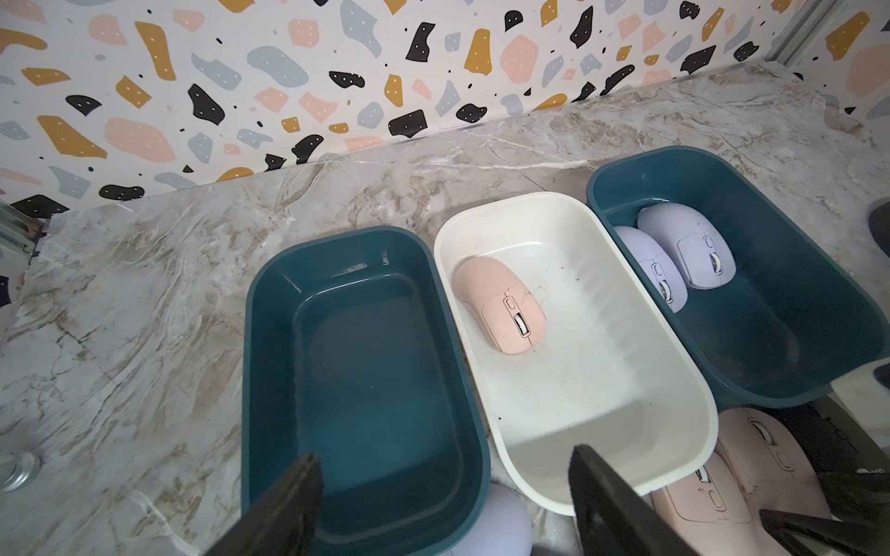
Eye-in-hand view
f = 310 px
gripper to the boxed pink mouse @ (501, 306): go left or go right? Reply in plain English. In the photo, the boxed pink mouse @ (501, 306) is found to the right of the gripper.
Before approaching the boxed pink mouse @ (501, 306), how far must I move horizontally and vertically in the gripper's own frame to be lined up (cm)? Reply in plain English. The in-plane displacement from the gripper axis to the boxed pink mouse @ (501, 306) amounts to 5.8 cm right and 5.6 cm down.
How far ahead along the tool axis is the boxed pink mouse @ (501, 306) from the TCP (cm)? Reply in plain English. The boxed pink mouse @ (501, 306) lies ahead of the gripper tips, along the gripper axis, by 18.9 cm.
